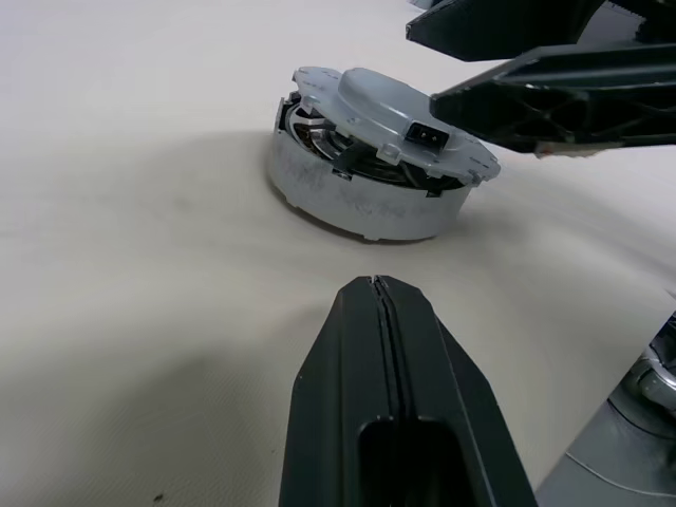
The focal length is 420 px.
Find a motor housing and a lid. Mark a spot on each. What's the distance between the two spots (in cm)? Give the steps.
Motor housing: pixel (349, 191), depth ≈ 15.6 cm
Lid: pixel (408, 112), depth ≈ 15.4 cm
Offset in the image plane ≈ 3.7 cm
Depth offset = 15.6 − 15.4 = 0.2 cm
Total distance = √(offset in the image plane² + depth offset²) = √(3.7² + 0.2²) = 3.7 cm
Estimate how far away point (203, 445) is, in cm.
9.2
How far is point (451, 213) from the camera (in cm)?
17.5
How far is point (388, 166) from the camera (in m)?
0.155
